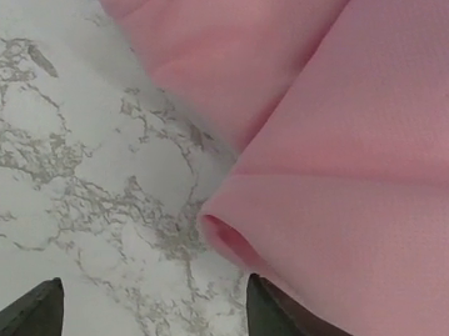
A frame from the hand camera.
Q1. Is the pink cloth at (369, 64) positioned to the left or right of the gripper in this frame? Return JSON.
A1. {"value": "right"}

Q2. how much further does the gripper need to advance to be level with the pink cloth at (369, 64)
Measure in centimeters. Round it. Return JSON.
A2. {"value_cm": 5}

